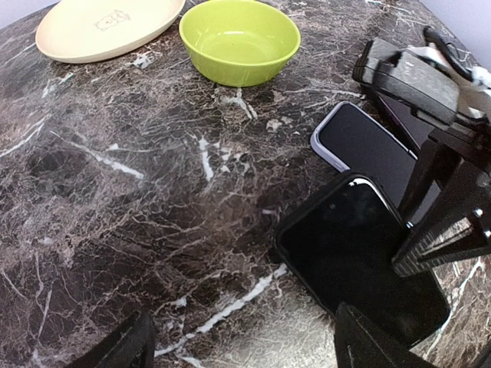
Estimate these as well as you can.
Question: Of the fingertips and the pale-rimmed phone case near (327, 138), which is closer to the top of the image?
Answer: the pale-rimmed phone case near (327, 138)

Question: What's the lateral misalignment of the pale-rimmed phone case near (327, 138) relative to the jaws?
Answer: 74mm to the right

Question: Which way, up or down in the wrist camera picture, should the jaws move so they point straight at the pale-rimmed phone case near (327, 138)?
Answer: up

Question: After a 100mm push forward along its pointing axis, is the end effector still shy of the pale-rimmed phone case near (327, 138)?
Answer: yes

